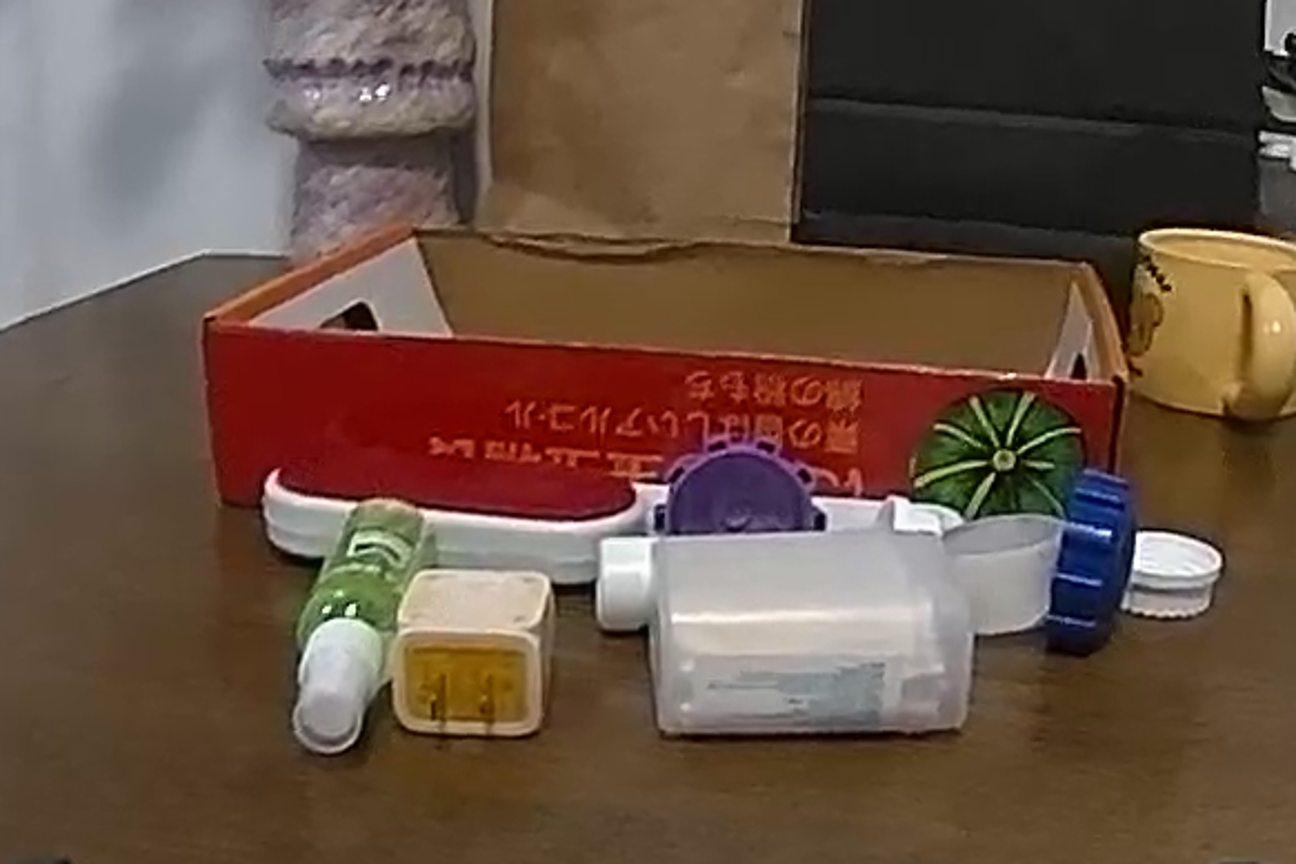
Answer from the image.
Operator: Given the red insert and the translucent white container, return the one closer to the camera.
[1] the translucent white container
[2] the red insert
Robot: 1
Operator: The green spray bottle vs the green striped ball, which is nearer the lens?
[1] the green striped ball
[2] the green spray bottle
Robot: 2
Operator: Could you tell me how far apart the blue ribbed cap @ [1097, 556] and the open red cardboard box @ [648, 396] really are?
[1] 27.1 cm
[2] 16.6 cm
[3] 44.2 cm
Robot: 2
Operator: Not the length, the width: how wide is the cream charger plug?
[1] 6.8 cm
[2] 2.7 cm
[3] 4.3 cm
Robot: 3
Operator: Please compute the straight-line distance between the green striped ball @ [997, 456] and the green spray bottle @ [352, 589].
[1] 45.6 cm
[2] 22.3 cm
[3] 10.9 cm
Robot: 2
